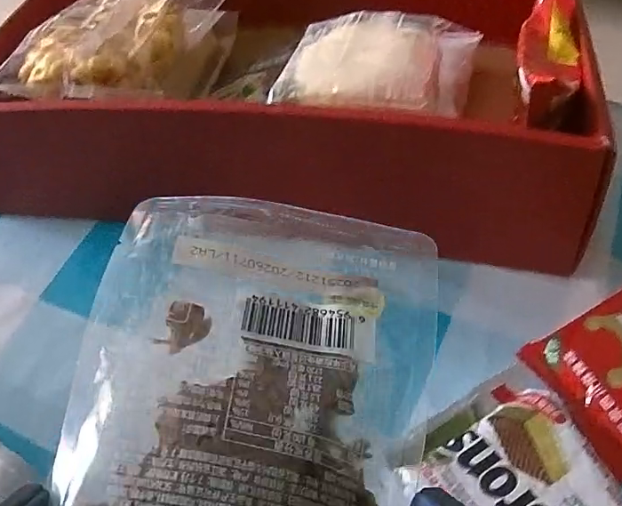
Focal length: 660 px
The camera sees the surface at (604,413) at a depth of twenty-one centimetres.
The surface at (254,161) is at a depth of twenty-five centimetres.
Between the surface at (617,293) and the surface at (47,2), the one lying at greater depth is the surface at (47,2).
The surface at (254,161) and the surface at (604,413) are sixteen centimetres apart.
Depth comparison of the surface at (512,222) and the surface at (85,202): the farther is the surface at (85,202).
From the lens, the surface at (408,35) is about twenty-six centimetres away.
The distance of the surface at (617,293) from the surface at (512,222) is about five centimetres.
